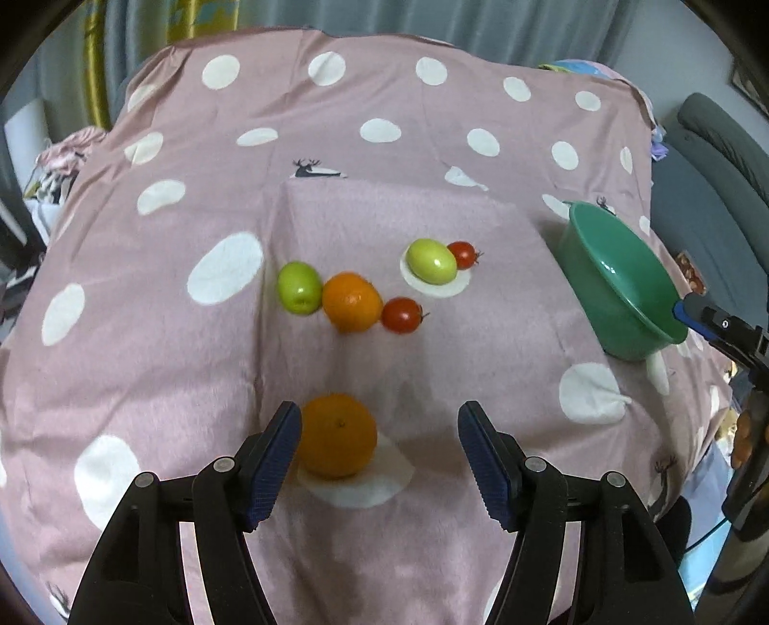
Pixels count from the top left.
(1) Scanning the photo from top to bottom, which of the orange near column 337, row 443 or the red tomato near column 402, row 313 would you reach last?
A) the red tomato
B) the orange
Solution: B) the orange
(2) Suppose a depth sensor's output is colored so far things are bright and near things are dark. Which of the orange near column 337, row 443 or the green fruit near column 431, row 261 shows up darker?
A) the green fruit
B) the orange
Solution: B) the orange
